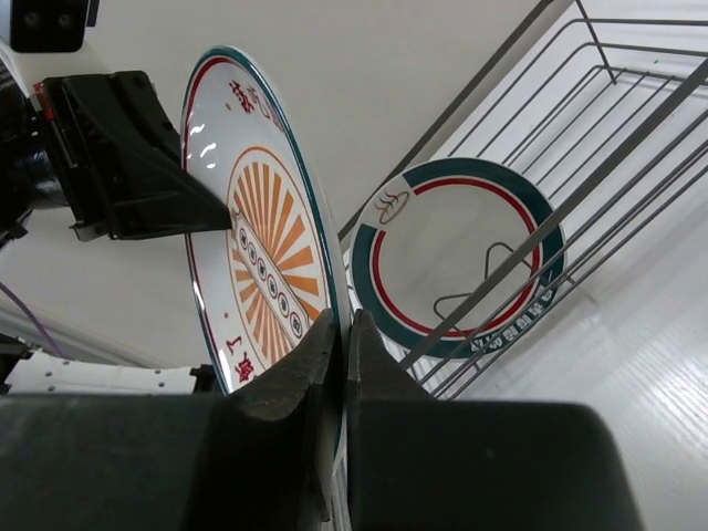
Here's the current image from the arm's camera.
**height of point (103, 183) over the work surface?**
About 0.336 metres.

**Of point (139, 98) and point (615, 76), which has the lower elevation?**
Point (615, 76).

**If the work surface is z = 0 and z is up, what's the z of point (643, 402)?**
About 0.000 metres.

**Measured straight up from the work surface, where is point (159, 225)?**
About 0.297 metres.

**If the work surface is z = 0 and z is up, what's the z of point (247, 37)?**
About 0.310 metres.

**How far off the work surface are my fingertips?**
About 0.246 metres.

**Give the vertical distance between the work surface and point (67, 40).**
About 0.395 metres.

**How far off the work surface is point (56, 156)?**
About 0.365 metres.

